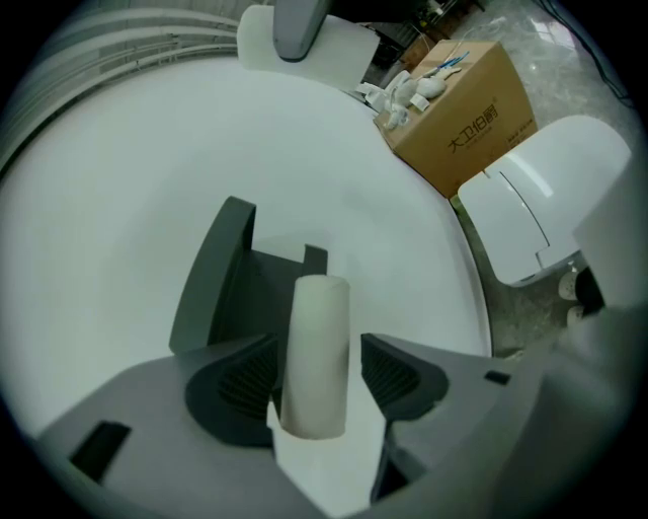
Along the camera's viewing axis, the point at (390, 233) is 346 mm out.
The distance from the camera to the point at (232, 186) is 210 mm.
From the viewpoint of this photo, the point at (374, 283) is 264 mm away.
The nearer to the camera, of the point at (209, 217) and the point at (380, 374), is the point at (380, 374).
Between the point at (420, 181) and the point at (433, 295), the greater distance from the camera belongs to the point at (420, 181).
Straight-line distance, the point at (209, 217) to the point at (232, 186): 69 mm.
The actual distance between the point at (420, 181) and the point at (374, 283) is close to 753 mm.
